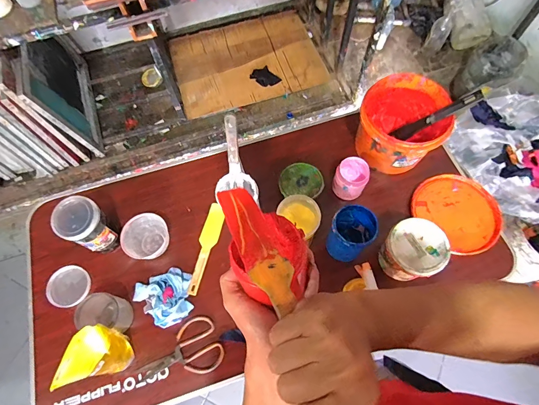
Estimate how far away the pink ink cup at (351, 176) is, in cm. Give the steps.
Edges: (351, 156), (351, 200)
Physical size ~ 11.9 cm
Size in the image = 200 - 156 = 44 px
Focal length ~ 330 px
Distance = focal length * physical size / size in the image = 330 * 11.9 / 44 = 89.2 cm
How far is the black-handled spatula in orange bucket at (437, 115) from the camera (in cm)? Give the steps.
Edges: (394, 137), (489, 88)
Physical size ~ 27.7 cm
Size in the image = sqrt((489 - 394)**2 + (137 - 88)**2) = 107 px
Distance = focal length * physical size / size in the image = 330 * 27.7 / 107 = 85.4 cm
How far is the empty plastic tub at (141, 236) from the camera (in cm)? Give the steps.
Edges: (119, 236), (169, 236)
Physical size ~ 12.9 cm
Size in the image = 169 - 119 = 50 px
Distance = focal length * physical size / size in the image = 330 * 12.9 / 50 = 85.1 cm
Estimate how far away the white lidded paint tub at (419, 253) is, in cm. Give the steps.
Edges: (378, 253), (451, 253)
Physical size ~ 17.1 cm
Size in the image = 451 - 378 = 73 px
Distance = focal length * physical size / size in the image = 330 * 17.1 / 73 = 77.3 cm
